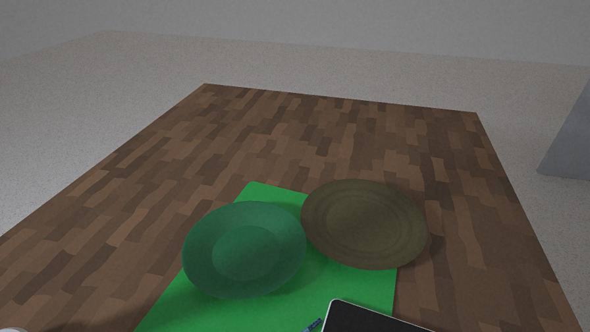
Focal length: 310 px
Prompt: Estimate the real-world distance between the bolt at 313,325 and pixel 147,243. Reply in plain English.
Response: The 3D distance between the bolt at 313,325 and pixel 147,243 comes to 29 centimetres.

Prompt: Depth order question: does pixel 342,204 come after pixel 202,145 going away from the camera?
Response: no

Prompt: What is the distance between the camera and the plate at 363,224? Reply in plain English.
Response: The plate at 363,224 sits 51 centimetres from the camera.

